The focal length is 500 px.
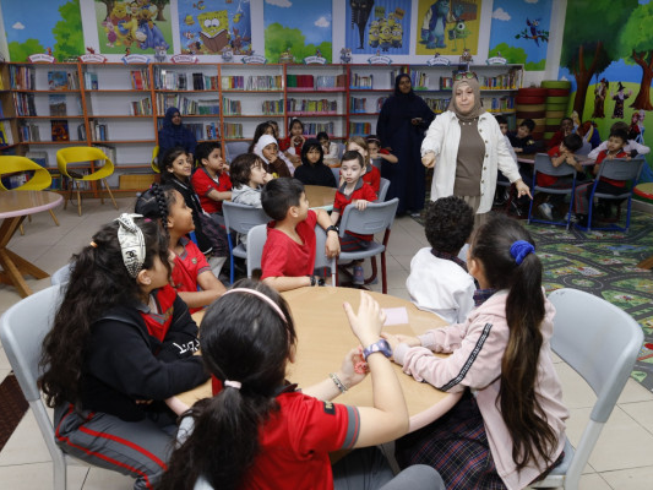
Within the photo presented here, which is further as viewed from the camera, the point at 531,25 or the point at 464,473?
the point at 531,25

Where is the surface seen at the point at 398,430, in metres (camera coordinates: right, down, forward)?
(0.16, 0.41, 1.09)

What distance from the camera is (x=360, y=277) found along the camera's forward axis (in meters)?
3.97

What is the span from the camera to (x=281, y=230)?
2.49 m

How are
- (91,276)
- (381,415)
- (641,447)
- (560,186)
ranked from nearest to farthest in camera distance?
1. (381,415)
2. (91,276)
3. (641,447)
4. (560,186)

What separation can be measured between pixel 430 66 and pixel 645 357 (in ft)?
19.1

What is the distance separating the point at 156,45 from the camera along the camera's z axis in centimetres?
719

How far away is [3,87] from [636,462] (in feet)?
26.3

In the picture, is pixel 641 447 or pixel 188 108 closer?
pixel 641 447

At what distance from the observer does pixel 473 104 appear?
3351 mm

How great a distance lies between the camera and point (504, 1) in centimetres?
791

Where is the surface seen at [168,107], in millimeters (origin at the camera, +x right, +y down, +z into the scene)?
(-2337, -2038, 7301)

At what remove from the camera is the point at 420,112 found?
6.11 metres

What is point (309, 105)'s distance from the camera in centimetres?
765

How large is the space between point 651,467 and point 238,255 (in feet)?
8.25

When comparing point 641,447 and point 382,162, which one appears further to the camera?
point 382,162

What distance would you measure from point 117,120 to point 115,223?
681cm

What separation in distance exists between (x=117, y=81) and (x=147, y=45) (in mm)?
690

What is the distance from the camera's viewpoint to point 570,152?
5.80 meters

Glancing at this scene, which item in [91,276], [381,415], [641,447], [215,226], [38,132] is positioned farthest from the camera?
[38,132]

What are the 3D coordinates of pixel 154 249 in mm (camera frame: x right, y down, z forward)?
(-503, 12, 1447)

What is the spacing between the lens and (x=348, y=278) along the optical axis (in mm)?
4133

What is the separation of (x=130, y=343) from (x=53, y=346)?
0.70 feet
